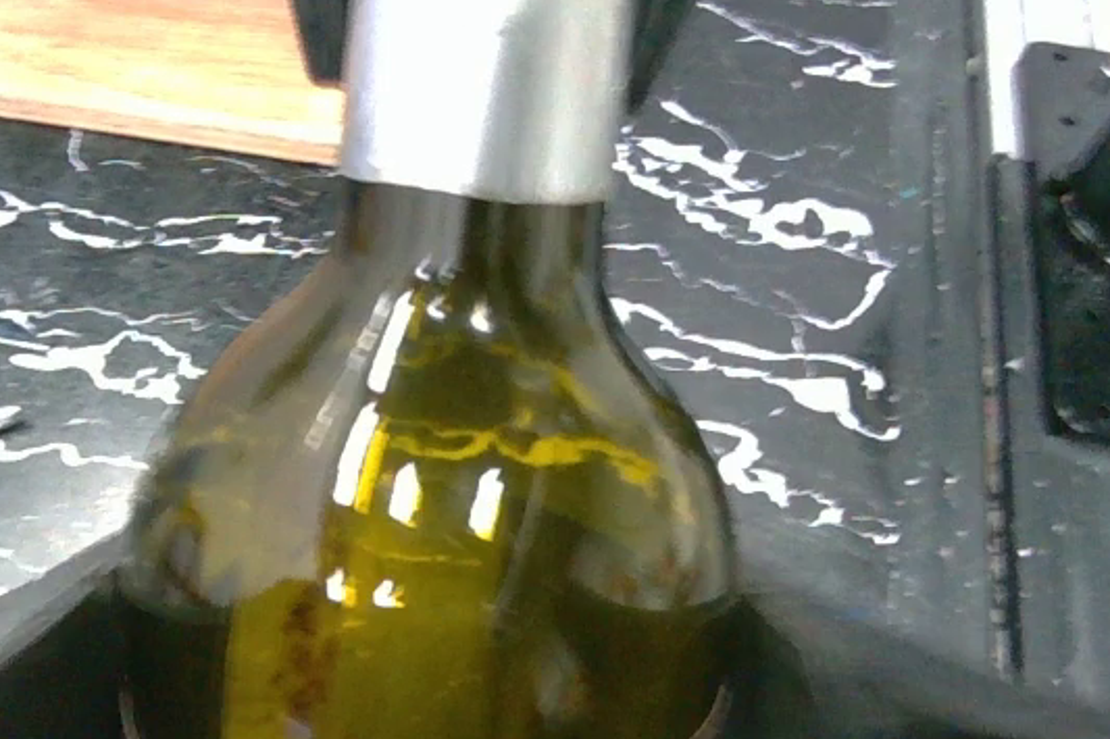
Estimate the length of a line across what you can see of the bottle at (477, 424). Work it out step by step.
True span ≈ 5.6 cm
Endpoints: (175, 424), (692, 424)
Span in pixels = 692 - 175 = 517 px
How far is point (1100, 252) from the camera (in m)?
0.329
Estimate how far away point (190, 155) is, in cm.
35.6
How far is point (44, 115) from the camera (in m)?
0.360
